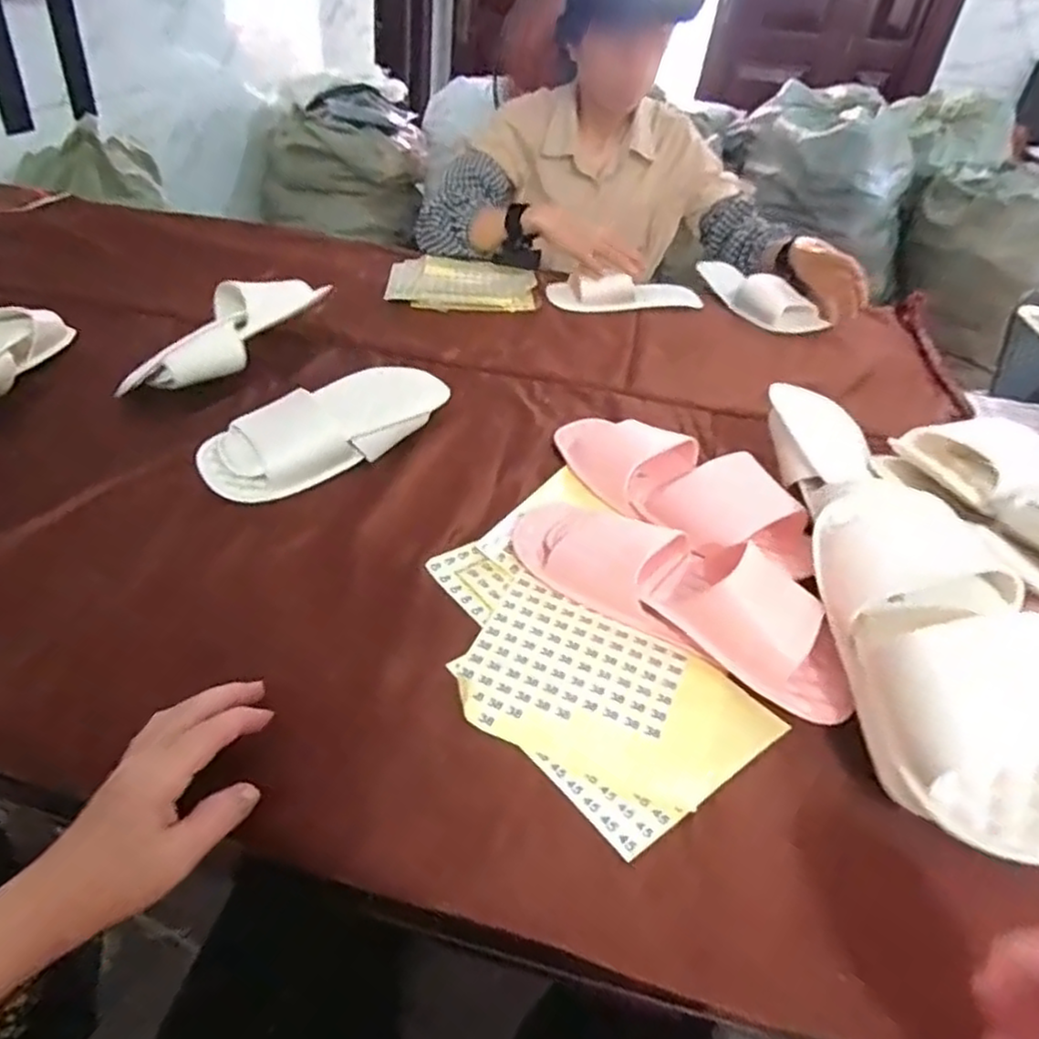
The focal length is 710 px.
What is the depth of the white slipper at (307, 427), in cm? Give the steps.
Opposite edges: (204, 484), (445, 383)
Actual size parallel to the image plane: about 24.7 cm
Size in pixels = sqrt((445 - 204)^2 + (484 - 383)^2) = 261 px
Depth = focal length * actual size / size in pixels = 710 * 24.7 / 261 = 67.2 cm
